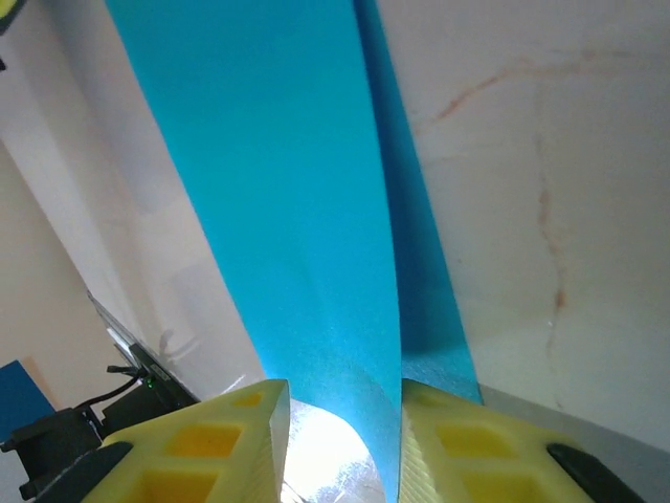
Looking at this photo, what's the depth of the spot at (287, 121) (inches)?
3.5 in
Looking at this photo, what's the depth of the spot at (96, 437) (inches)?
15.3 in
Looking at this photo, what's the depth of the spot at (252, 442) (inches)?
2.5 in
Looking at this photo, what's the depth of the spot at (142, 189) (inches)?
7.6 in
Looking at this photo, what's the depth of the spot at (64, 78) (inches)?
7.9 in
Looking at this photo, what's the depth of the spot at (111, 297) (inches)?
18.4 in
